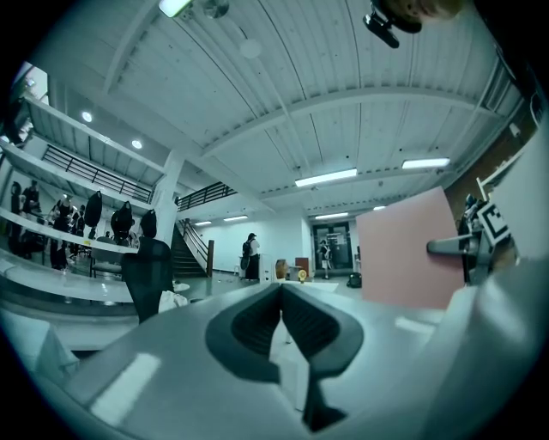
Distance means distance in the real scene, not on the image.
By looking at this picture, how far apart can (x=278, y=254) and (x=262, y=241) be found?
2.581 feet

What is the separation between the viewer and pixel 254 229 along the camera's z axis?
4.797 m

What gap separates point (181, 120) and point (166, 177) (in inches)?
43.81

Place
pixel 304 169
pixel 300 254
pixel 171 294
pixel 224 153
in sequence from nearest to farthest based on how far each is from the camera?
1. pixel 171 294
2. pixel 224 153
3. pixel 304 169
4. pixel 300 254

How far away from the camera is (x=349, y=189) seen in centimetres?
346.4

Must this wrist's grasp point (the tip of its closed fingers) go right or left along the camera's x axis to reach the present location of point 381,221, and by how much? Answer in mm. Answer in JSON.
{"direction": "right", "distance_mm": 251}

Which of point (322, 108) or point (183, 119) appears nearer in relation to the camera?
point (322, 108)

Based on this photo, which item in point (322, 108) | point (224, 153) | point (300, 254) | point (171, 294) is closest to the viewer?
point (171, 294)

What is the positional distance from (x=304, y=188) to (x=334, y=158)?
1.063 meters

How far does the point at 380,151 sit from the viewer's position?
1.985m

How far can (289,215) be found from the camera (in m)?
4.472

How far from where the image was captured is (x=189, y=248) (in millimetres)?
4601

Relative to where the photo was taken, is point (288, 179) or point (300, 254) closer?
point (288, 179)

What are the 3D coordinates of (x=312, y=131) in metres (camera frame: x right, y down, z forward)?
(0.544, -1.379, 1.773)

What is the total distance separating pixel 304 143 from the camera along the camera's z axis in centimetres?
201.5

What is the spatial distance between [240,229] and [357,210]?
15.262 ft

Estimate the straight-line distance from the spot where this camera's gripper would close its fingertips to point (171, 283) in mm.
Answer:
1305

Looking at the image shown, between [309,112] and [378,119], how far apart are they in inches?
46.11

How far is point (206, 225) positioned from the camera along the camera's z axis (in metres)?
5.718

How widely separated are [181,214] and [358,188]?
7.564m

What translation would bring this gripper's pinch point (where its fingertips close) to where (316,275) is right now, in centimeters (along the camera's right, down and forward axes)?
(176.1, 251.8, 536.9)

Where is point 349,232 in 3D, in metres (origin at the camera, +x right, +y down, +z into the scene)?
(3.296, 0.629, 5.515)

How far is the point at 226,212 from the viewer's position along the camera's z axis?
16.922 ft

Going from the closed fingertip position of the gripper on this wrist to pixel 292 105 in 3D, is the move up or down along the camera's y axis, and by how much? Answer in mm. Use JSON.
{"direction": "up", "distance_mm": 1505}

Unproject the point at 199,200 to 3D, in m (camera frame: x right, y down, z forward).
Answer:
(-3.562, -0.825, 5.329)

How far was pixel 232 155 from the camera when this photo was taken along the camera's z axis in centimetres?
227.6

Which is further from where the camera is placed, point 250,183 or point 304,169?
point 250,183
